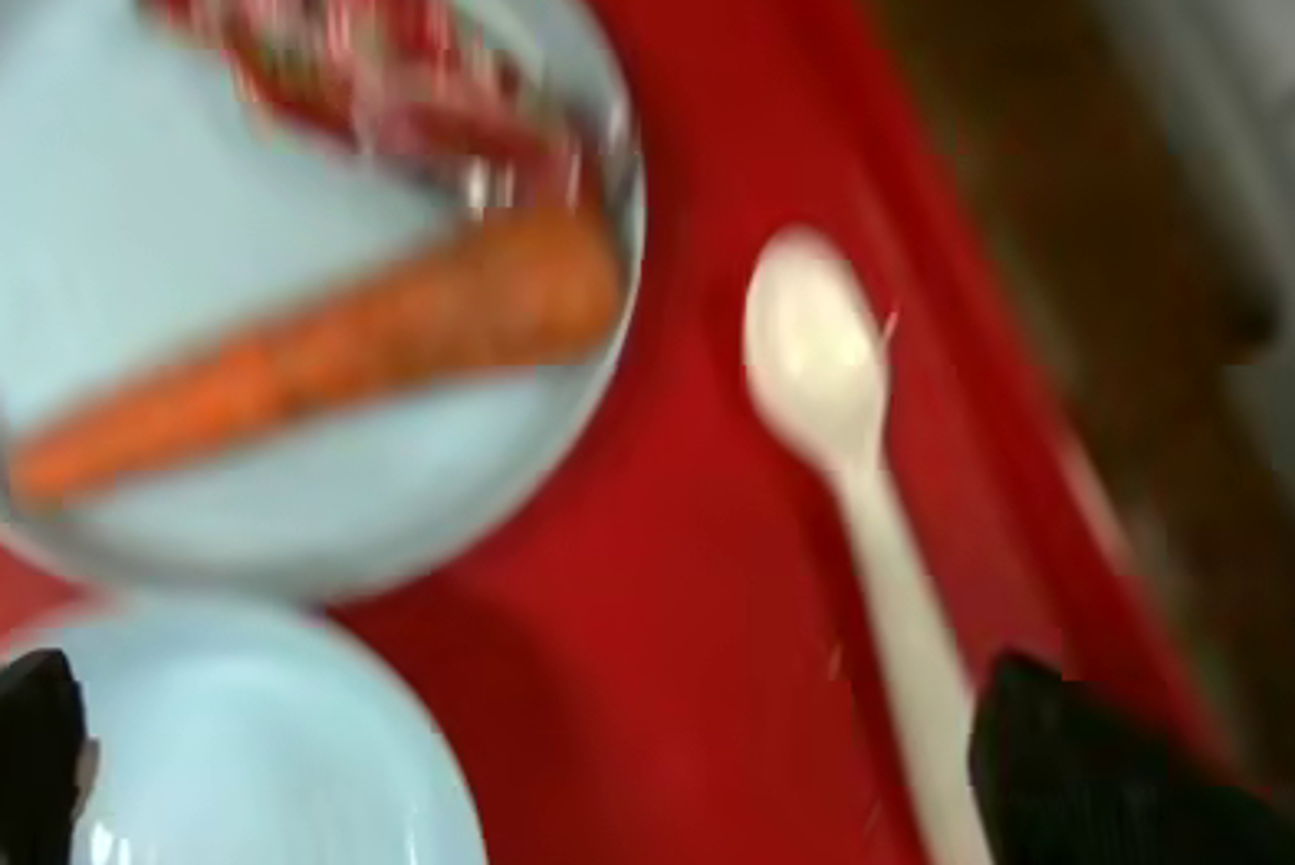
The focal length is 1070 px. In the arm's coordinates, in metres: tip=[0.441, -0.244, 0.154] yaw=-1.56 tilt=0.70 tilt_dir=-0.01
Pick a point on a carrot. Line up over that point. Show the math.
Carrot: pixel (320, 353)
Going straight down, the gripper lands at: (520, 640)
Gap right in the image ≈ -0.043 m
Gap up in the image ≈ 0.059 m
Image right, in the arm's axes = (cos(yaw), sin(yaw)) = (cos(-1.56), sin(-1.56)) = (0.011, -1.000)
Image up, in the arm's axes = (-sin(yaw), cos(yaw)) = (1.000, 0.011)
Move = gap right × image right + gap up × image up = -0.043 × (0.011, -1.000) + 0.059 × (1.000, 0.011) = (0.059, 0.044) m
New position = tip + move = (0.441, -0.244) + (0.059, 0.044) = (0.500, -0.200) m
Distance to move = √(0.059² + 0.044²) = 0.074 m
Lined up before moving (within 0.02 m)? 0.074 ≥ 0.02, so no
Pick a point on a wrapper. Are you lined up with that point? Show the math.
Wrapper: pixel (359, 31)
Going straight down, the gripper lands at: (520, 640)
Gap right in the image ≈ -0.041 m
Gap up in the image ≈ 0.143 m
Image right, in the arm's axes = (cos(yaw), sin(yaw)) = (cos(-1.56), sin(-1.56)) = (0.011, -1.000)
Image up, in the arm's axes = (-sin(yaw), cos(yaw)) = (1.000, 0.011)
Move = gap right × image right + gap up × image up = -0.041 × (0.011, -1.000) + 0.143 × (1.000, 0.011) = (0.143, 0.043) m
New position = tip + move = (0.441, -0.244) + (0.143, 0.043) = (0.584, -0.201) m
Distance to move = √(0.143² + 0.043²) = 0.149 m
Lined up (within 0.02 m)? 0.149 ≥ 0.02, so no
